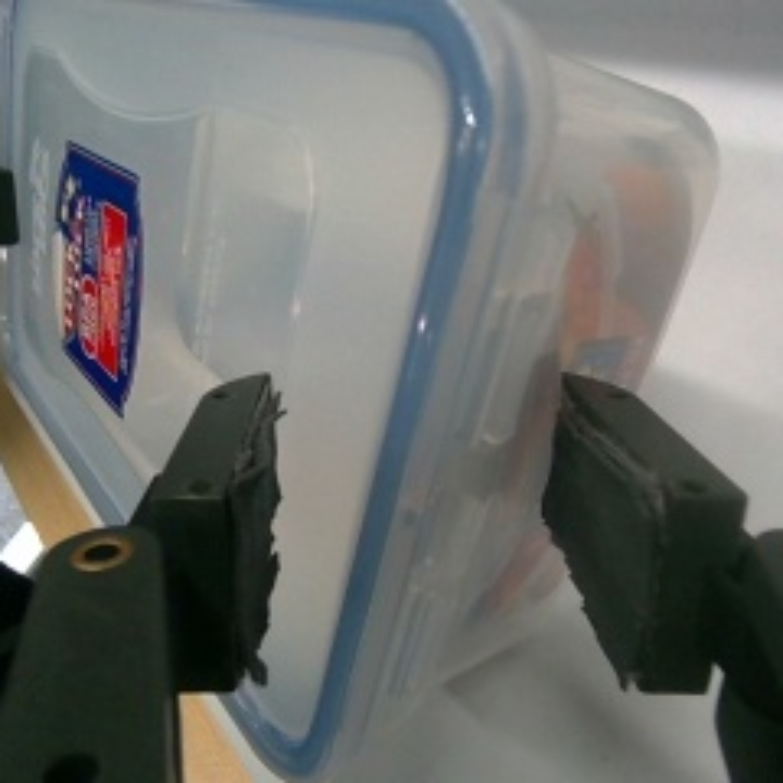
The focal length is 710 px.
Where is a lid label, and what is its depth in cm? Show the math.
Position in the image: (99, 187)
Endpoints: (95, 153), (107, 401)
Size in the image = sqrt((107 - 95)**2 + (401 - 153)**2) = 248 px
Real size ~ 6.7 cm
Distance from the camera = focal length * real size / size in the image = 710 * 6.7 / 248 = 19.2 cm
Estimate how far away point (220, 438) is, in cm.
8.2
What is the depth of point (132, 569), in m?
0.063
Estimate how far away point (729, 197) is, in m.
0.184
